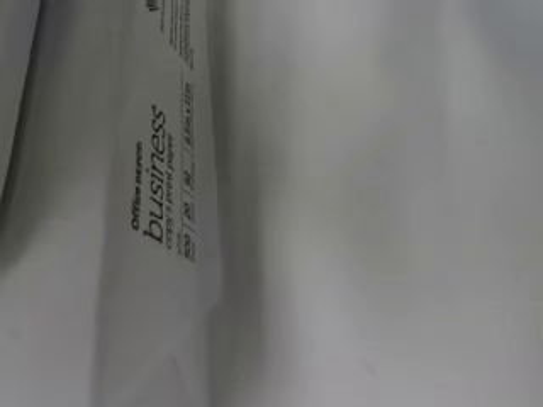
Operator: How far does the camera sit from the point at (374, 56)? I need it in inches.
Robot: 7.0 in
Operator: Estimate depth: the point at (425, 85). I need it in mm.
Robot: 168 mm
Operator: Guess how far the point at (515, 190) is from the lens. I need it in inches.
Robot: 5.8 in
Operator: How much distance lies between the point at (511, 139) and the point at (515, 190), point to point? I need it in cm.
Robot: 1.6 cm
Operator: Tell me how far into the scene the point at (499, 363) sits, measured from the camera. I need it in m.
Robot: 0.132 m
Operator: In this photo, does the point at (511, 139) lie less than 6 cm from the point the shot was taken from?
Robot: no
